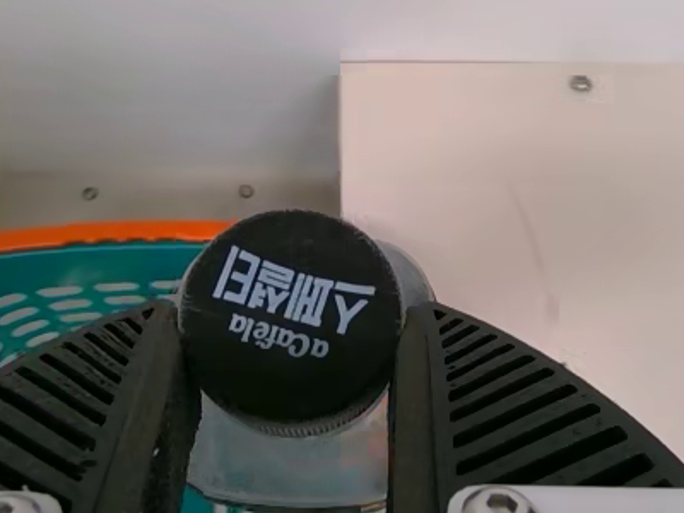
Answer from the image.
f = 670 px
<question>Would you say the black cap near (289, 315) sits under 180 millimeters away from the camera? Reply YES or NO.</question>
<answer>YES</answer>
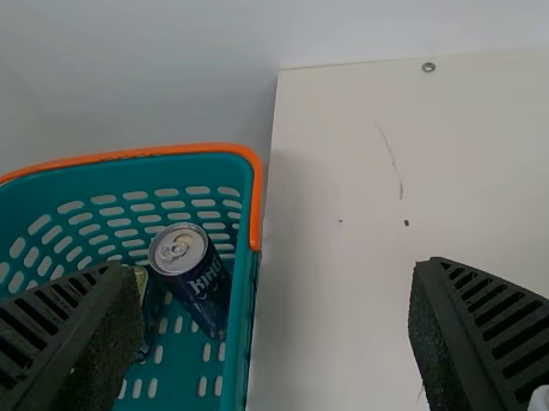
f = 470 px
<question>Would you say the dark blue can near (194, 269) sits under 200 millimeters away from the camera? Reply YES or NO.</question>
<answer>NO</answer>
